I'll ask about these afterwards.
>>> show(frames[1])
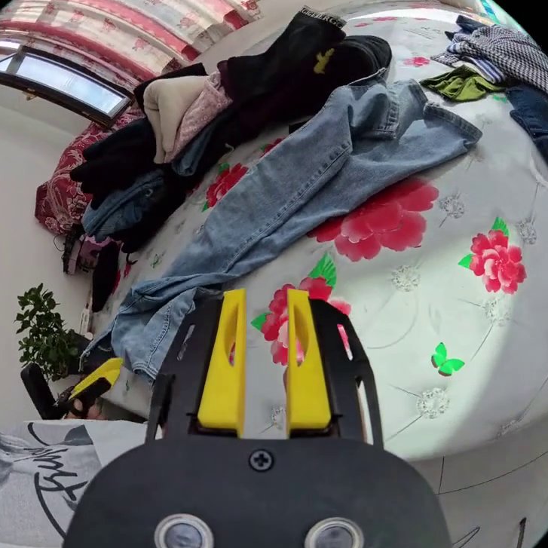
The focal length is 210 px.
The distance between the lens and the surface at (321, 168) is 31 cm.
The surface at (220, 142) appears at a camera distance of 56 cm.
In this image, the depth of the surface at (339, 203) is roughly 31 cm.
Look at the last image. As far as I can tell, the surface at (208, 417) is 5 cm from the camera.
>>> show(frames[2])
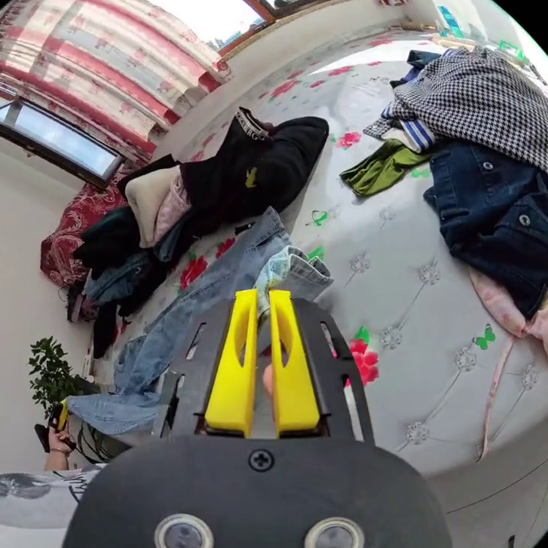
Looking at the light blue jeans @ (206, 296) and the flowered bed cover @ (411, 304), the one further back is the light blue jeans.
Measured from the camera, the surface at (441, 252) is 29 cm away.
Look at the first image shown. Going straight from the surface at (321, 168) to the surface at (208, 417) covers 34 cm.
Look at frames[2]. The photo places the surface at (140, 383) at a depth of 55 cm.
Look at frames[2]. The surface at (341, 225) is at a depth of 43 cm.
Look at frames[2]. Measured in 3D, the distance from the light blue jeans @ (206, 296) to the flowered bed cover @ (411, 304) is 50 cm.
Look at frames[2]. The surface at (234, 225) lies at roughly 66 cm from the camera.
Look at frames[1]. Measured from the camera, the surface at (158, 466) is 3 cm away.
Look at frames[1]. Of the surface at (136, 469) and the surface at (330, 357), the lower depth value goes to the surface at (136, 469).
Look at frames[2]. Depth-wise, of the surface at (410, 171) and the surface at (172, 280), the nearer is the surface at (410, 171).
